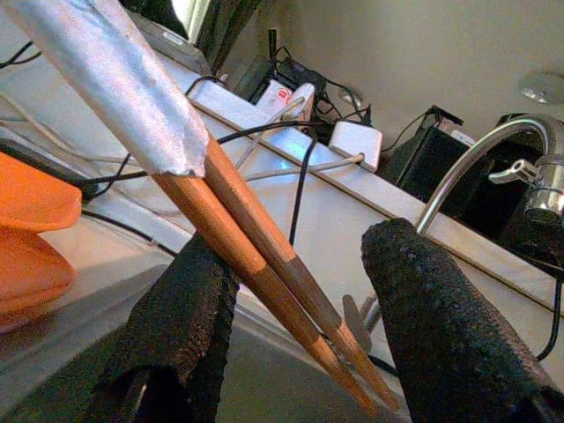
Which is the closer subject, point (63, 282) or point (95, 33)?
point (95, 33)

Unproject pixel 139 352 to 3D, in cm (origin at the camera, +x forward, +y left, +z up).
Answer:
(5.8, 2.4, -2.4)

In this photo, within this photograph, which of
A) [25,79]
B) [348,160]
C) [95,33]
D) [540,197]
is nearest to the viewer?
[95,33]

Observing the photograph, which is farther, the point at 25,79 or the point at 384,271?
the point at 25,79

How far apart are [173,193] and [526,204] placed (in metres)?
0.297

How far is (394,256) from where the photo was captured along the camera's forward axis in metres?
0.089

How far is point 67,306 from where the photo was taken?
24.7 cm

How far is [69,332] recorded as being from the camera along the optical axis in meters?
0.219

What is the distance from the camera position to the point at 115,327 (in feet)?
0.862

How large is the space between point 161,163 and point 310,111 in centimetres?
48.4

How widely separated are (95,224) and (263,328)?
246 millimetres

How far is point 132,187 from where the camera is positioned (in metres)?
0.494

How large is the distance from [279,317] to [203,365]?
1.41 inches

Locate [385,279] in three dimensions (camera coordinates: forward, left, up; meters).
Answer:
(0.089, -0.027, -0.019)

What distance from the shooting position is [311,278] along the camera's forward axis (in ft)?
0.308

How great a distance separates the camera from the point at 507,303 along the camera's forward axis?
0.505 meters

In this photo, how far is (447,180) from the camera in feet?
1.434

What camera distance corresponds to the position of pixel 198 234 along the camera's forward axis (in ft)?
0.297

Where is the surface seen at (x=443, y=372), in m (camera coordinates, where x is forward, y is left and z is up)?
(0.062, -0.029, -0.029)

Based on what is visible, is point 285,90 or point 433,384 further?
point 285,90

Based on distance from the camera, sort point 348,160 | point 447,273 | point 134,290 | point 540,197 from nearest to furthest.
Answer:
point 447,273 → point 540,197 → point 134,290 → point 348,160

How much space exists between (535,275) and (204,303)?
55.9cm
